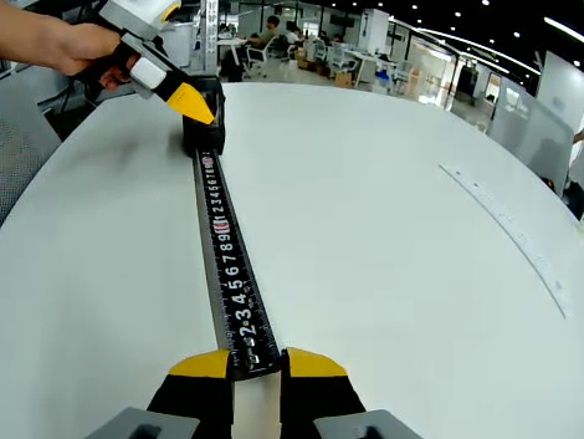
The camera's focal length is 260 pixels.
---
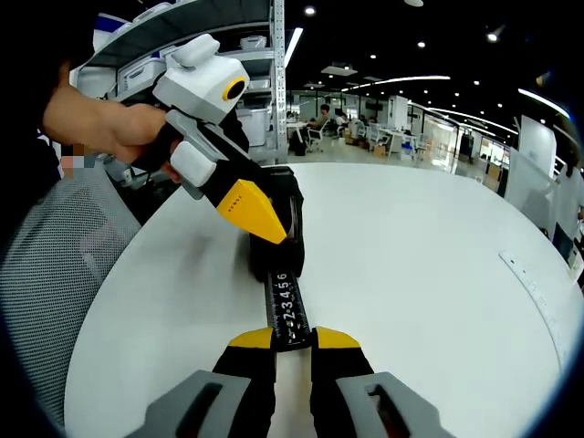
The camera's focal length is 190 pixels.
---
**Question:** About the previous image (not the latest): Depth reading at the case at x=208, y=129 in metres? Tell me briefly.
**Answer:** 0.255 m or so.

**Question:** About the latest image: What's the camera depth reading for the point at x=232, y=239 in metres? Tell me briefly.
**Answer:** Estimated at 0.228 m.

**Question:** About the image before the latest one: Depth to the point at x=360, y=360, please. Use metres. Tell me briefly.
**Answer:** About 0.134 m.

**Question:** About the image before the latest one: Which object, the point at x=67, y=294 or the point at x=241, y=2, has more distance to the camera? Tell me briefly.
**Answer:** It's the point at x=241, y=2.

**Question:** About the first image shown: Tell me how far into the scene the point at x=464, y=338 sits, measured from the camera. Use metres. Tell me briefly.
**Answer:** The point at x=464, y=338 sits about 0.148 m away.

